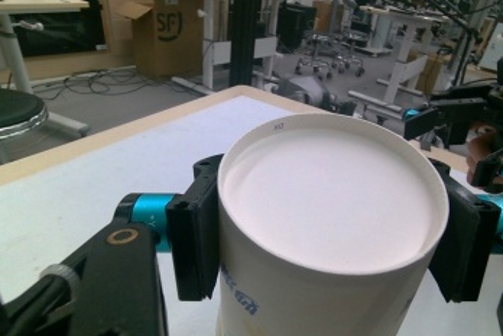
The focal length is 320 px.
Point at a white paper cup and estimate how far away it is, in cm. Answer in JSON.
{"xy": [333, 194], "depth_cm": 8.5}
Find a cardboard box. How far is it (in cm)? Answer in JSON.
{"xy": [166, 22], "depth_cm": 230.2}
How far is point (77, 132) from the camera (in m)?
1.577
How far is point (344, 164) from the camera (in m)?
0.094
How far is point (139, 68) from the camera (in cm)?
254.5
